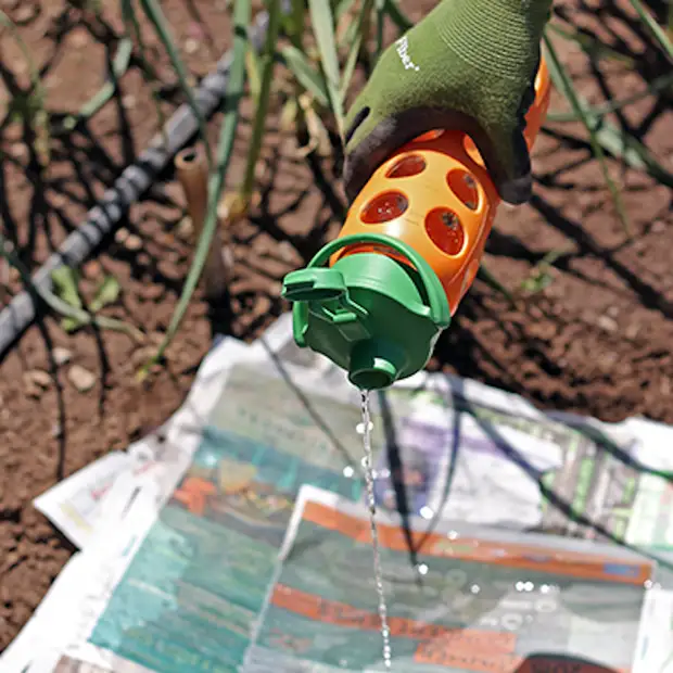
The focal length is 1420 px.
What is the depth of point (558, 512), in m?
0.970
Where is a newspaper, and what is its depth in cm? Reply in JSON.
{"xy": [447, 600], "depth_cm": 94.1}
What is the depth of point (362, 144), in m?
0.789
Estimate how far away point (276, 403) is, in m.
1.009
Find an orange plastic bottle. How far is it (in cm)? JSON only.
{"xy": [404, 255], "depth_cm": 71.6}
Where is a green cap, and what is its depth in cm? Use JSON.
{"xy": [369, 309], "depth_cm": 71.7}
